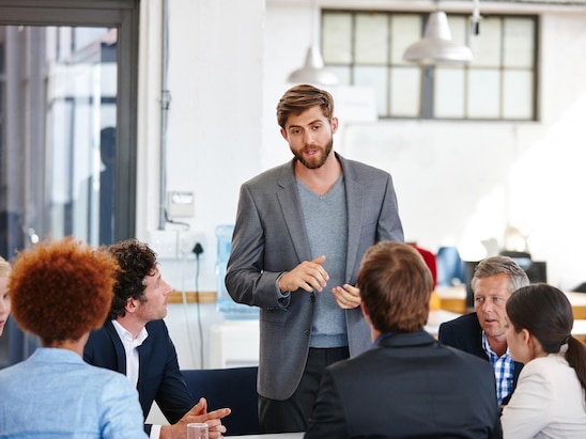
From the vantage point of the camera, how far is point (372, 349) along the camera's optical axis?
191cm

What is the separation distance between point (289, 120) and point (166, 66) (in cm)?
183

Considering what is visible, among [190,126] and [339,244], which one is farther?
[190,126]

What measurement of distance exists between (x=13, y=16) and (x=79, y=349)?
10.9 ft

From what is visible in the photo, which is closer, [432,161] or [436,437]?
[436,437]

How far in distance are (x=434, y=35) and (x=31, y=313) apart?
581 centimetres

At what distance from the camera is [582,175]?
10604 millimetres

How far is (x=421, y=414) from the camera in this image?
1850mm

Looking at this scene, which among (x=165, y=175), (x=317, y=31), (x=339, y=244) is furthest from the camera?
(x=317, y=31)

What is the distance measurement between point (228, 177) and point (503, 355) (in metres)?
2.03

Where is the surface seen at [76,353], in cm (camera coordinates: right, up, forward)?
(-43, -27, 190)

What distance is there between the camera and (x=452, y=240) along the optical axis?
1045 cm

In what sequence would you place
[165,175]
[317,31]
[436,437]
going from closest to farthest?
[436,437], [165,175], [317,31]

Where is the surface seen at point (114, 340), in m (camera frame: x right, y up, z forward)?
(-0.52, -0.35, 2.77)

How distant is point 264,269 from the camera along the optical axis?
3.16 meters

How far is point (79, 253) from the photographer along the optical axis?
1934 millimetres

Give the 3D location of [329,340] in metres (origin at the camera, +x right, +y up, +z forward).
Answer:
(0.12, -0.38, 2.98)

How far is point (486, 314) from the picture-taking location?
9.87 feet

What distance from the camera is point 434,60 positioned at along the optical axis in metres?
7.14

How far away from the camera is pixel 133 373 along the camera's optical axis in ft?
9.36

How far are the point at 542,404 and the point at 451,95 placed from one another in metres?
8.37

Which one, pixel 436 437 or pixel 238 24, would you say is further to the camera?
pixel 238 24

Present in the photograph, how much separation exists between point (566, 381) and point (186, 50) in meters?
2.87
